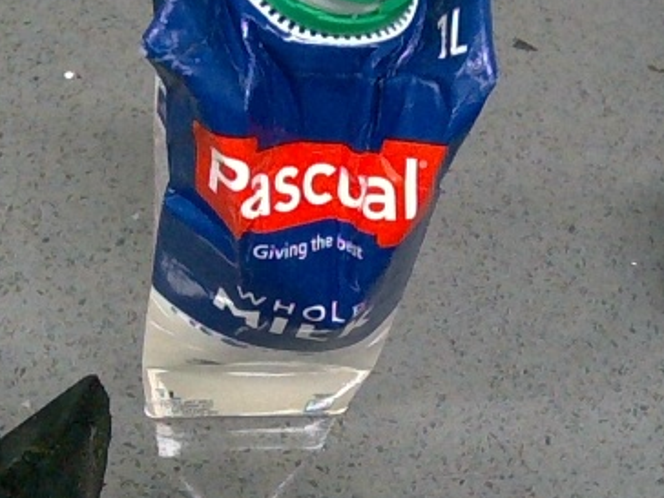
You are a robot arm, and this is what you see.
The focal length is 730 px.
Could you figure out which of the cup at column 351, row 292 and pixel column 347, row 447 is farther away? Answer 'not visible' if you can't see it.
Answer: not visible
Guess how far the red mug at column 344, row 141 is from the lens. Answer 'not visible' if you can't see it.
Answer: not visible
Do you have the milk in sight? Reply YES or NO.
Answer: YES.
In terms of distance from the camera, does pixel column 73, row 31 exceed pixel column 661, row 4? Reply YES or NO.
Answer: NO.
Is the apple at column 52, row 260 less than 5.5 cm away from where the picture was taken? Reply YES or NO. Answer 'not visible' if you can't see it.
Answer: not visible
